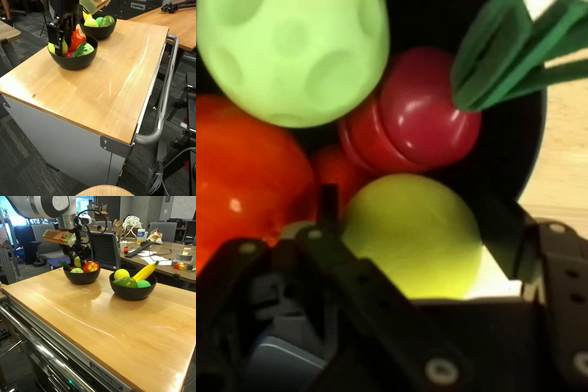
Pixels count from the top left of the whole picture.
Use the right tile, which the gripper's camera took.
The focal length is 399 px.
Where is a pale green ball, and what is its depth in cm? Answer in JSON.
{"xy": [291, 71], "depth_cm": 11.6}
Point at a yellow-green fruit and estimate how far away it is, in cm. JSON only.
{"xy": [412, 234], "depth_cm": 14.4}
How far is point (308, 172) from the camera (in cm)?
15.6
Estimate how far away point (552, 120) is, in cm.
21.6
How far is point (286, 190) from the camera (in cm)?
14.2
